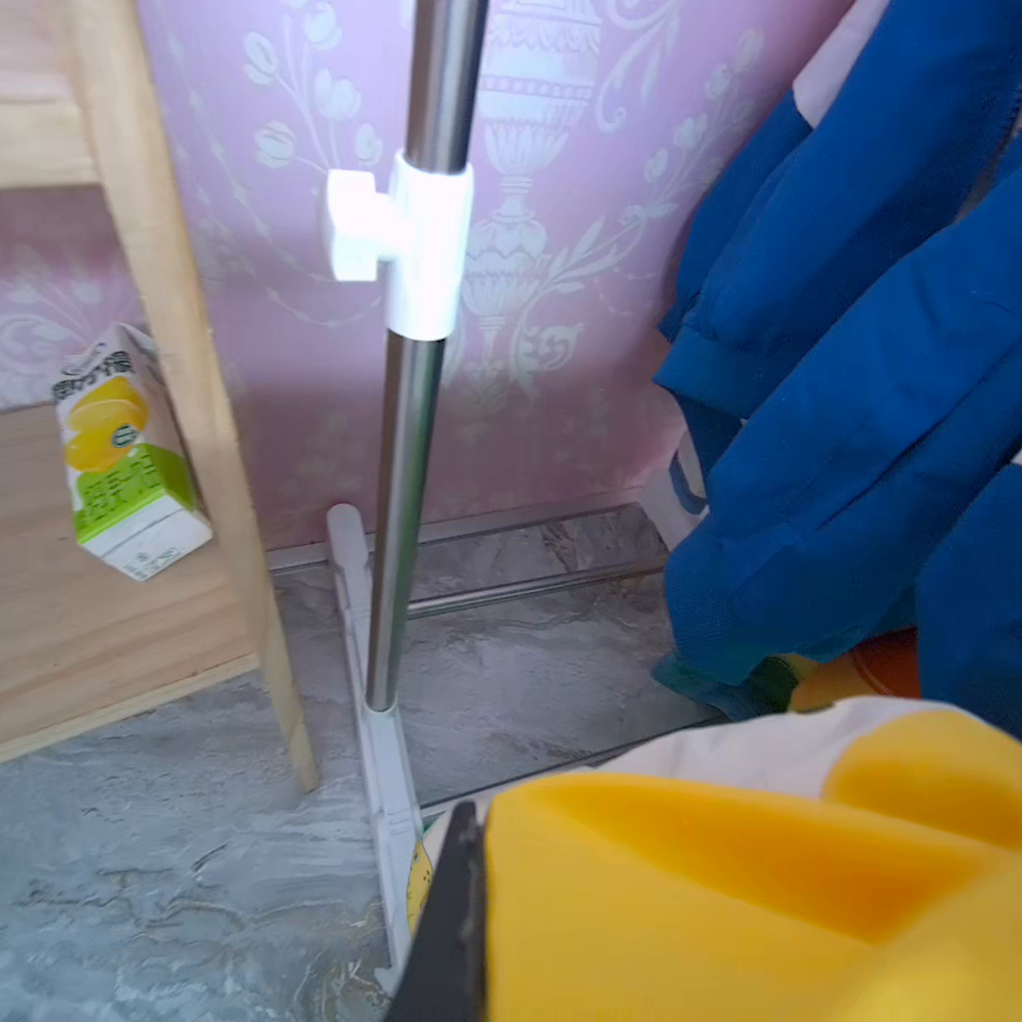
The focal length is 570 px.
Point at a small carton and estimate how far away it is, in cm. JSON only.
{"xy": [142, 523], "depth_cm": 26.1}
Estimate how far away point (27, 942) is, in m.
0.35
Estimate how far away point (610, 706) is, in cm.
52.4
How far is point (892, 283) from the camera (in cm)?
24.0
